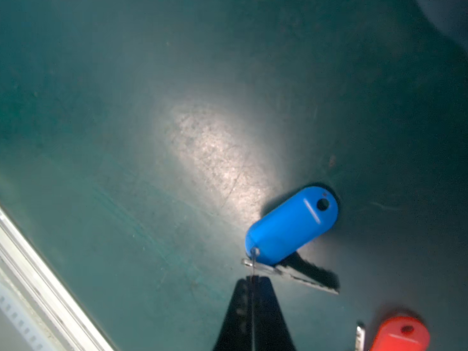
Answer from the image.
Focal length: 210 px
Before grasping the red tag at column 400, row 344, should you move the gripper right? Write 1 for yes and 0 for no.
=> 1
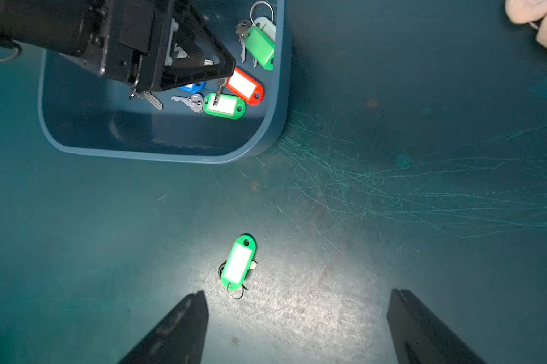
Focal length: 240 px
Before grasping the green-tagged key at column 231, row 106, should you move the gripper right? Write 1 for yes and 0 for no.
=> 0
